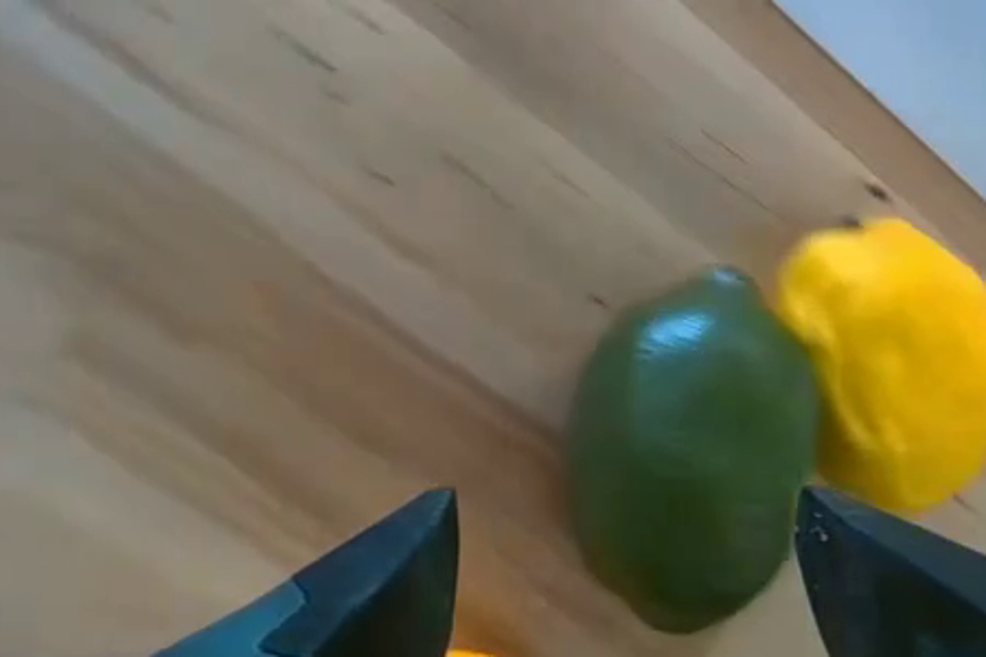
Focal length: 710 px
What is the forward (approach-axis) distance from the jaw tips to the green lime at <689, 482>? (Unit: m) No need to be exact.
0.03

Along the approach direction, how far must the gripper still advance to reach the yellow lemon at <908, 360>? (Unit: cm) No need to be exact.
4

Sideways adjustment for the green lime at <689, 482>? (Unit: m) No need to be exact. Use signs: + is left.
-0.01

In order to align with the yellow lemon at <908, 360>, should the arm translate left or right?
right

